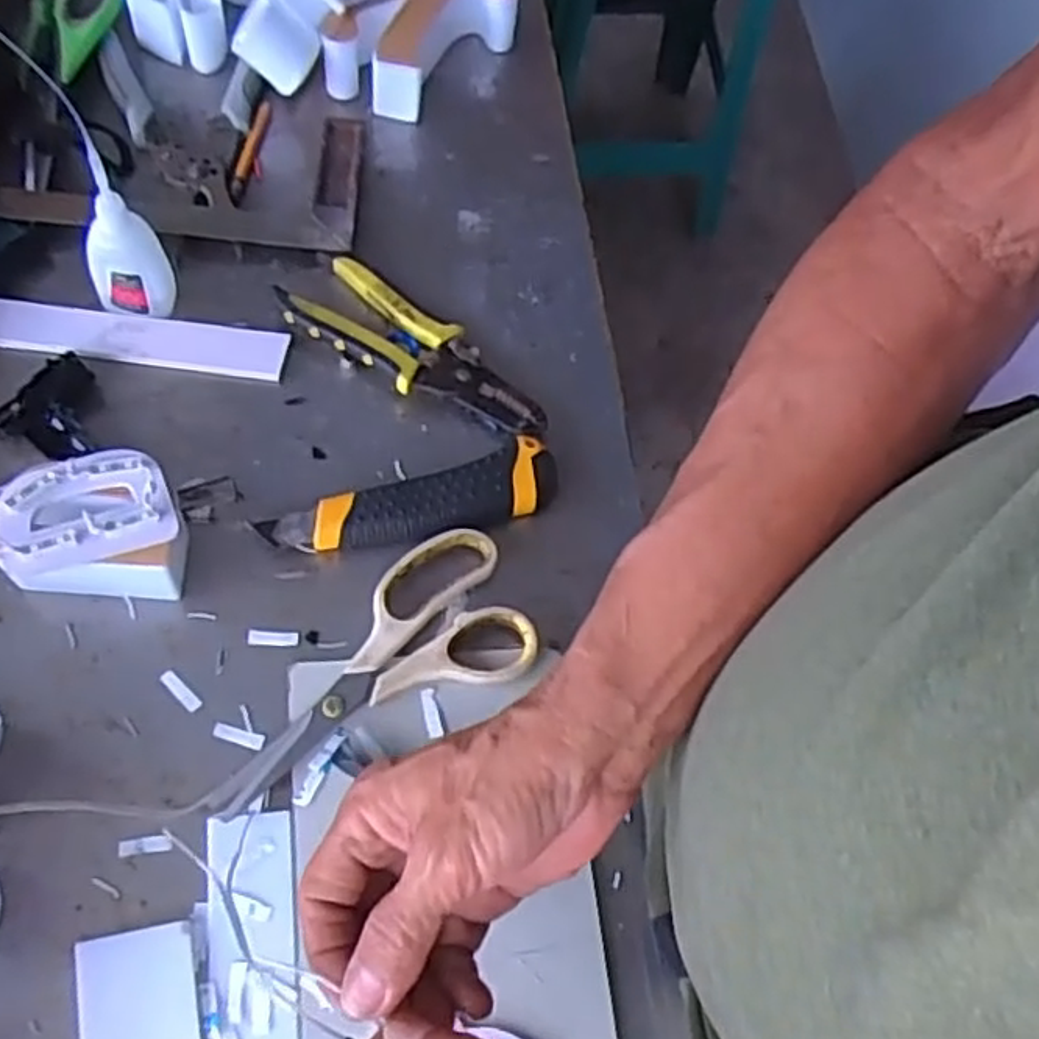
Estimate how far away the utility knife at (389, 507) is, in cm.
52.9
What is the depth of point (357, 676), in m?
0.490
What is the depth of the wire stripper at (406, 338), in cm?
56.9
